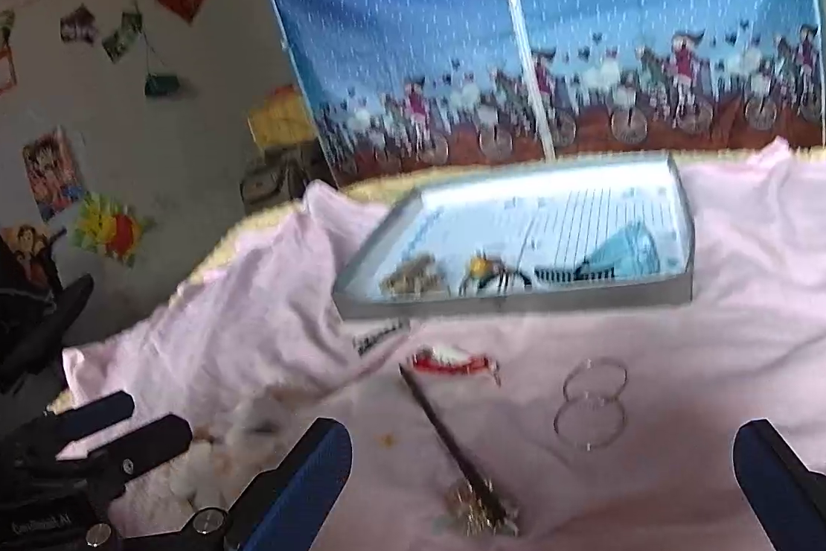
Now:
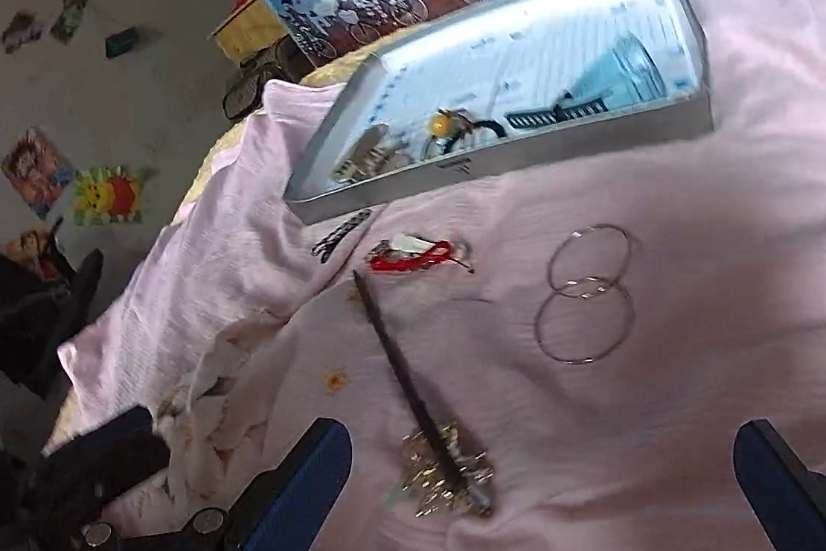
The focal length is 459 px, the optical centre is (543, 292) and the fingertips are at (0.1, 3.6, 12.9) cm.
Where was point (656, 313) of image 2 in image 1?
[642, 420]
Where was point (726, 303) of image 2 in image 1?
[692, 415]
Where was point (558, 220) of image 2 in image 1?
[571, 353]
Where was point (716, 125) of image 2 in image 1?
[694, 296]
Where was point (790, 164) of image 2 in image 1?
[745, 327]
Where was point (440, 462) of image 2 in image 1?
[482, 501]
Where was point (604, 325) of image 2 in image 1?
[605, 425]
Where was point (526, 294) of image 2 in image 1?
[546, 402]
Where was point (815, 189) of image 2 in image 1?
[761, 344]
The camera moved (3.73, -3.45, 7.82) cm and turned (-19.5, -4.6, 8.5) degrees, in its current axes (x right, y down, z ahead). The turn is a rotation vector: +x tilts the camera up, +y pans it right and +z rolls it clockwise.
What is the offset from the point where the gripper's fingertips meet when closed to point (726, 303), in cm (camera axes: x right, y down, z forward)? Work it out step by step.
Same point in image 1: (692, 415)
Lens distortion: too large to triangulate
Depth by eye ≈ 17.6 cm
Right of the camera ≈ 7.5 cm
Down from the camera ≈ 0.4 cm
Offset = (right, down, depth) − fingertips = (7.5, 0.4, 17.6) − (0.1, 3.6, 12.9) = (7.4, -3.2, 4.7) cm
Between the fingers? no
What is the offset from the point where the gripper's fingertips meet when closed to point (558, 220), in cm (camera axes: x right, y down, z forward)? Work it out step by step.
Same point in image 1: (571, 353)
Lens distortion: small
With the camera's turn undone = (571, 353) rotated by (19.5, 4.6, -8.5) degrees = (606, 188)
Disparity in x = 606 − 558 = 48 px
Pixels from centre = 606 − 543 = 63 px
Depth = (focal length × move right − pixels from centre × move ahead) ÷ disparity = (459 × 3.73 − 63 × 7.82) ÷ 48 = (1712.07 − 492.66) ÷ 48 = 1219.41 ÷ 48 = 25.4 cm
Right of the camera = (x − centre x) × depth ÷ focal length = (558 − 543) × 25.4 ÷ 459 = 0.8 cm
Down from the camera = (y − centre y) × depth ÷ focal length = (220 − 292) × 25.4 ÷ 459 = -4.0 cm
Offset = (right, down, depth) − fingertips = (0.8, -4.0, 25.4) − (0.1, 3.6, 12.9) = (0.7, -7.6, 12.5) cm
Between the fingers? no
